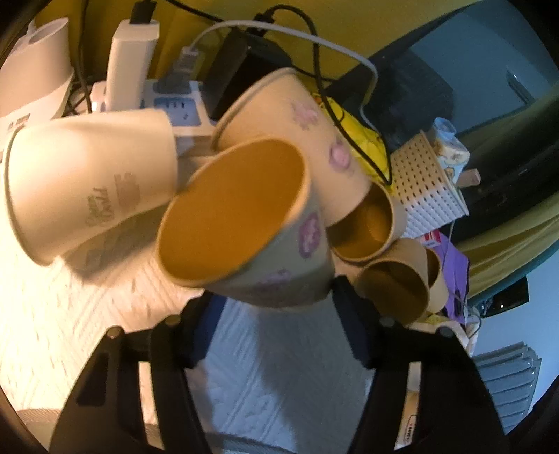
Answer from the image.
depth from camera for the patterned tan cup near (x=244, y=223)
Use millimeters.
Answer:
100 mm from the camera.
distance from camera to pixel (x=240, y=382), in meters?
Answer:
Its depth is about 0.111 m.
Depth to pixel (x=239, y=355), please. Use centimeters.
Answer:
Somewhere near 11.9 cm.
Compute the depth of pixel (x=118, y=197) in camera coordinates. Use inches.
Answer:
It's 2.9 in away.
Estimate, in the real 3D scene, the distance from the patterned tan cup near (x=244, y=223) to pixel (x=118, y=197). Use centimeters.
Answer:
Close to 6.1 cm.
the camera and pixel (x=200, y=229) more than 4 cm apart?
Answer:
yes
